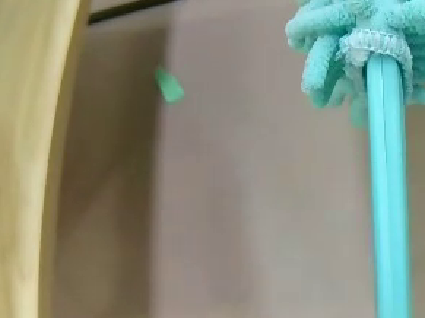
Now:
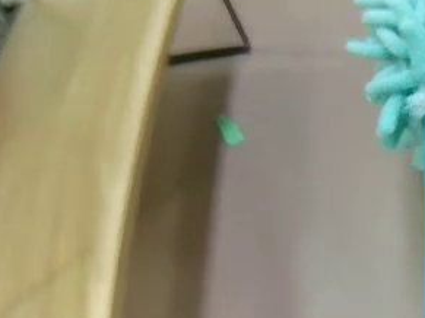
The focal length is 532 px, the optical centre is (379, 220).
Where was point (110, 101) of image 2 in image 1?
[23, 72]
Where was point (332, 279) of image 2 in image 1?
[290, 245]
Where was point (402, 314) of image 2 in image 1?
[370, 280]
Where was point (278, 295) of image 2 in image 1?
[232, 267]
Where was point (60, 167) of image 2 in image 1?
out of view
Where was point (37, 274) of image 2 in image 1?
out of view
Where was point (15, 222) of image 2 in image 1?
out of view
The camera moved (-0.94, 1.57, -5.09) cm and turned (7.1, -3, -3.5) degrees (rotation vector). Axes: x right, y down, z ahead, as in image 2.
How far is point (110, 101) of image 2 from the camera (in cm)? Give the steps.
Match in image 1: (23, 72)
Lens distortion: too large to triangulate
Depth ≈ 34.8 cm
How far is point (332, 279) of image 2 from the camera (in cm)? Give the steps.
Match in image 1: (290, 245)
Lens distortion: small
Without the rotation = (290, 245) rotated by (-7.1, 3, 3.5) degrees = (314, 307)
Shift in y = 307 - 279 = 28 px
Pixels from centre = 307 - 220 = 87 px
Depth = (focal length * move down - pixels from centre * move ahead) / shift = (532 * 1.57 - 87 * (-5.09)) / 28 = (835.24 - (-442.83)) / 28 = 1278.07 / 28 = 45.6 cm
